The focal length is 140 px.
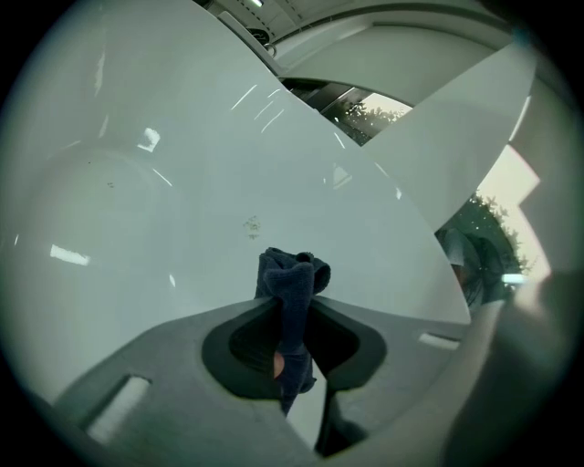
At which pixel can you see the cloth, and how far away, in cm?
(289, 292), 8.5 cm

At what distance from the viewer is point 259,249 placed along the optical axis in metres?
0.209

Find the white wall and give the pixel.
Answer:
(182, 209)

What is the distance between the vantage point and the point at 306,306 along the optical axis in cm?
8.4

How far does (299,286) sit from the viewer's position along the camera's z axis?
3.30 inches

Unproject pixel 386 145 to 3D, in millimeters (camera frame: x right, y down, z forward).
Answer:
(174, -155, 198)

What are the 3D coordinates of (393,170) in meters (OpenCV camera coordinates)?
(0.170, -0.100, 0.186)

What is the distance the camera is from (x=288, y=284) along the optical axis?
0.280 ft

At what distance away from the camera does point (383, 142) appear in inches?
7.91

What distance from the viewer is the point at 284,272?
3.47 inches

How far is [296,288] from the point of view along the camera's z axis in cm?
8.4

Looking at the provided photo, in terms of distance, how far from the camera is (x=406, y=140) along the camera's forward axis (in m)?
0.178
